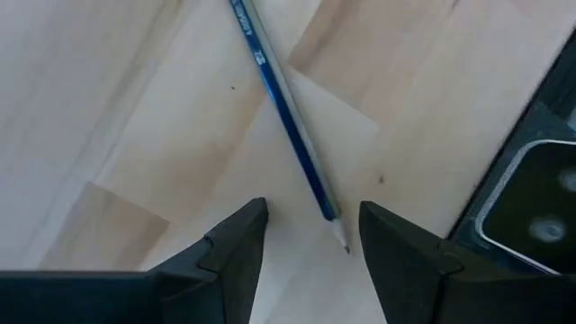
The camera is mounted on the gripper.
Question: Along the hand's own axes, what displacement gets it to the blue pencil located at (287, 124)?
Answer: Left by 0.011 m, up by 0.033 m and forward by 0.006 m

